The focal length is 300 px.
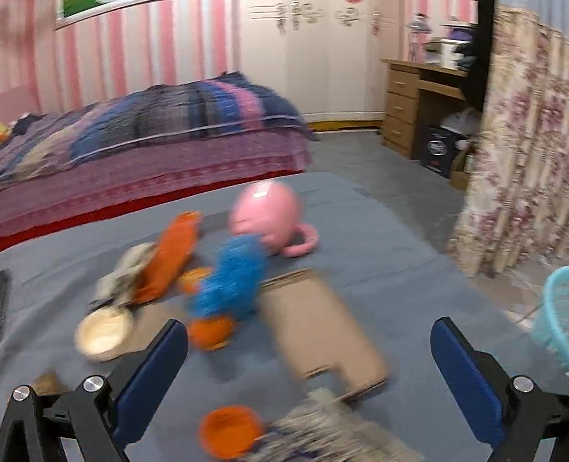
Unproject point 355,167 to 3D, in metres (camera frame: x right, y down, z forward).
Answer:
(0.470, -0.424, 1.913)

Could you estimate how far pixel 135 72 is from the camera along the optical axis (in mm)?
2414

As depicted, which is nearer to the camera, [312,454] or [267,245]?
[312,454]

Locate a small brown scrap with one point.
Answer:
[48, 383]

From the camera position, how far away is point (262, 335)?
263 mm

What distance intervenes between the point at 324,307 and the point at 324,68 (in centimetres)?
261.8

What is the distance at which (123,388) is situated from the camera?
0.215 ft

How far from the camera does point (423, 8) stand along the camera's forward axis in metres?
1.938

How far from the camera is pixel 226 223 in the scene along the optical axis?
41.3 cm

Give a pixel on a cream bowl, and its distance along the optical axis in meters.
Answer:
(104, 332), 0.247 meters

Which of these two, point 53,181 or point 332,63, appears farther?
point 332,63

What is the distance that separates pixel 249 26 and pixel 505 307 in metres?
2.536

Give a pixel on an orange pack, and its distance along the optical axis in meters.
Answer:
(170, 260), 0.330 meters

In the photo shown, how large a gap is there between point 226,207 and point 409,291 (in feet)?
0.936

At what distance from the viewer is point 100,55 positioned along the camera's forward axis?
2172 mm

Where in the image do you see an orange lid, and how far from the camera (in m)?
(230, 431), 0.182 m

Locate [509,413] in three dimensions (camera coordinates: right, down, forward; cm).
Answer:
(5.7, 4.7, 4.9)

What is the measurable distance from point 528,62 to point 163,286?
94.4 cm

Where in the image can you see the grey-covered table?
(395, 241)

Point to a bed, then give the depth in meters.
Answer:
(124, 140), 1.033 meters

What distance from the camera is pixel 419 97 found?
178.6 cm

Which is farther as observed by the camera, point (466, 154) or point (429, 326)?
point (466, 154)

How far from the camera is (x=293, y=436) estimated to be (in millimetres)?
165
